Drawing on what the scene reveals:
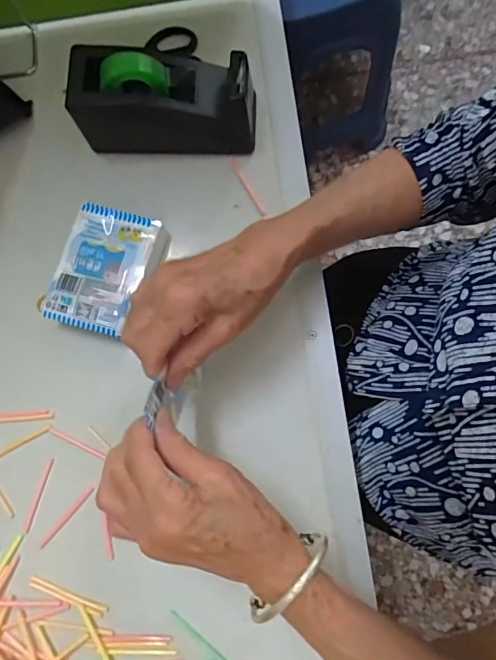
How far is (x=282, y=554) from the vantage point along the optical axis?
0.266 m

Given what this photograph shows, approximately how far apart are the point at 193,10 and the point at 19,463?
1.464ft

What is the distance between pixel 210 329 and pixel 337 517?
0.194 metres

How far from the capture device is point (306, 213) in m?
0.337

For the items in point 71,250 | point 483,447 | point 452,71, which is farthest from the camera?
point 452,71

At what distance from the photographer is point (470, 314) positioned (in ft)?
1.045

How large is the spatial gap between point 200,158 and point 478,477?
346mm

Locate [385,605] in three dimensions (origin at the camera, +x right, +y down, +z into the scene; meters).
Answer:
(0.278, 0.557, 0.942)

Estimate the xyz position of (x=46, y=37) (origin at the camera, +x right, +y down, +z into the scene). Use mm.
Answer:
(-197, -286, 455)

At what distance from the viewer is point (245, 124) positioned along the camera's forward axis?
1.283 feet

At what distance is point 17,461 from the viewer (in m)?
0.394

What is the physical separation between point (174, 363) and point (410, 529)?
0.968ft

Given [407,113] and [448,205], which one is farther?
[407,113]

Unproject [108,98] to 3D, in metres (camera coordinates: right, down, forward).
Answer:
(-0.112, -0.185, 0.373)

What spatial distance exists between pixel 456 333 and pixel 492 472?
3.71 inches

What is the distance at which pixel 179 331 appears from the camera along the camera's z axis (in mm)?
290

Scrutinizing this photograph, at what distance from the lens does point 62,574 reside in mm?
377

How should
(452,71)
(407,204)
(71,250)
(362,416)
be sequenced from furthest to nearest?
(452,71)
(362,416)
(71,250)
(407,204)

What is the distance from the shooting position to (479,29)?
1170 millimetres

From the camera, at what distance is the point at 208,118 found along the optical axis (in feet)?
1.264

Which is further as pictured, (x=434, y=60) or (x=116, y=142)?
(x=434, y=60)

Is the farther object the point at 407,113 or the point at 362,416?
the point at 407,113

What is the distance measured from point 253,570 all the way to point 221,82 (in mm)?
356
